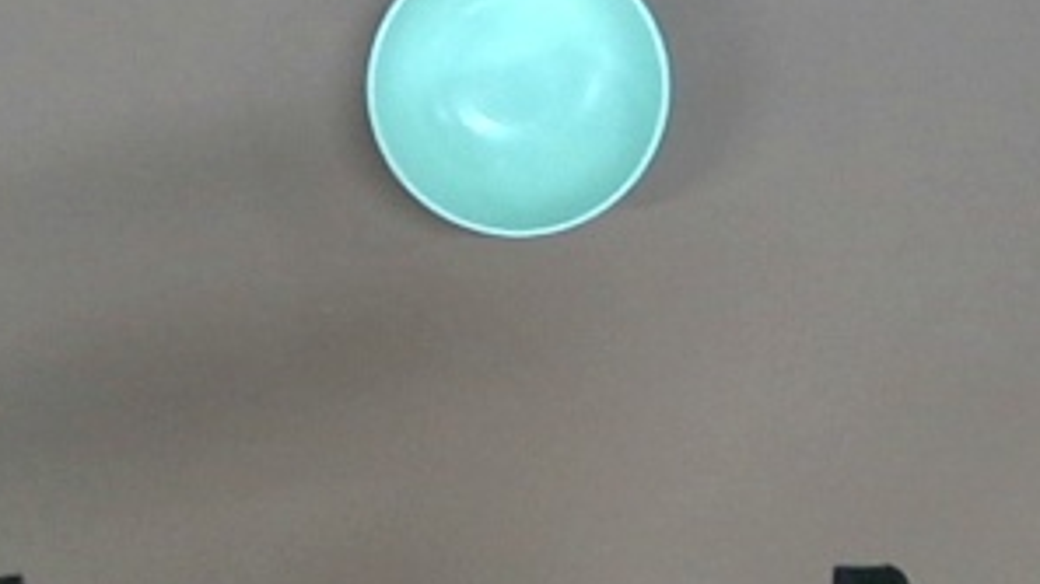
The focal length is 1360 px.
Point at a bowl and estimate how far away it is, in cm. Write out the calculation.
Position in the image: (520, 71)
Edges: (369, 87), (670, 87)
Size in pixels = 670 − 369 = 301 px
Physical size ≈ 13.9 cm
Distance from the camera = focal length × physical size / size in pixels = 1360 × 13.9 / 301 = 62.8 cm
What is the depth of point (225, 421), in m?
0.683
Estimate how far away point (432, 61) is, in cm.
64.1
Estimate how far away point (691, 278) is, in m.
0.664
